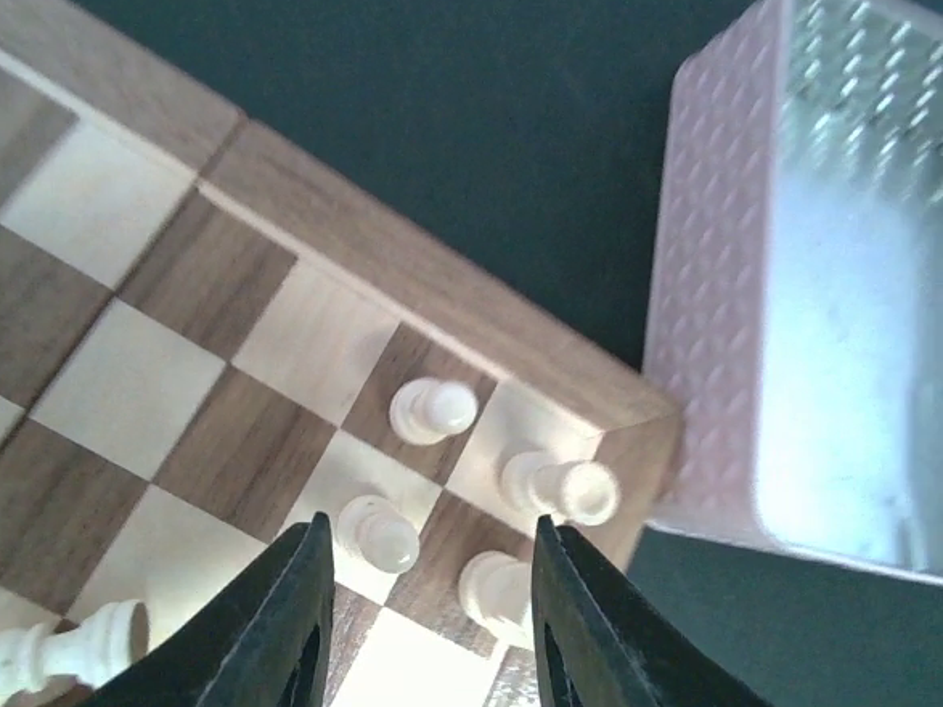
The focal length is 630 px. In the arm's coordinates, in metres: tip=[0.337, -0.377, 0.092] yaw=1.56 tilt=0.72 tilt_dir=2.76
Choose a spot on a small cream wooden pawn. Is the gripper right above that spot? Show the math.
Small cream wooden pawn: pixel (105, 645)
Spot straight below the gripper: (392, 540)
Error right in the image: about -0.052 m
Error up in the image: about -0.020 m
Image right, in the arm's axes = (cos(yaw), sin(yaw)) = (cos(1.56), sin(1.56)) = (0.011, 1.000)
Image up, in the arm's axes = (-sin(yaw), cos(yaw)) = (-1.000, 0.011)
Move = error right * image right + error up * image up = -0.052 * (0.011, 1.000) + (-0.020) * (-1.000, 0.011) = (0.019, -0.052) m
Goal = tip + move = (0.337, -0.377) + (0.019, -0.052) = (0.356, -0.429) m
Length of the move = sqrt(0.019^2 + (-0.052)^2) = 0.055 m
Lined up (within 0.02 m)? 0.055 >= 0.02, so no
